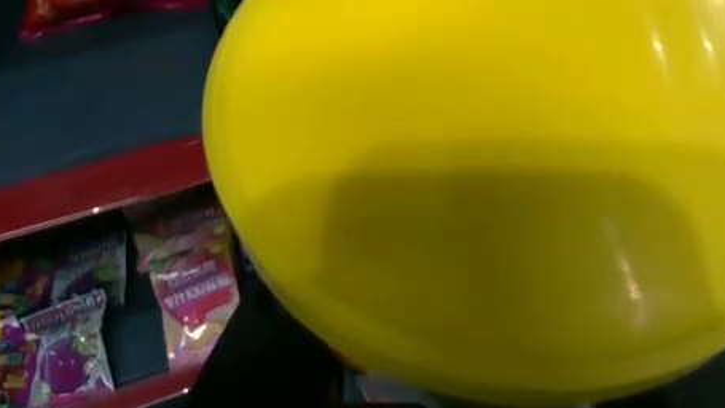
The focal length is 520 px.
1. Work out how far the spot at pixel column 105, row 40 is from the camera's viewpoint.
50.2 cm
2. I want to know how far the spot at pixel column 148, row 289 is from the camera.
80.0 cm
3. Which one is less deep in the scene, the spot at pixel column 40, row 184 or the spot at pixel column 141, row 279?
The spot at pixel column 40, row 184
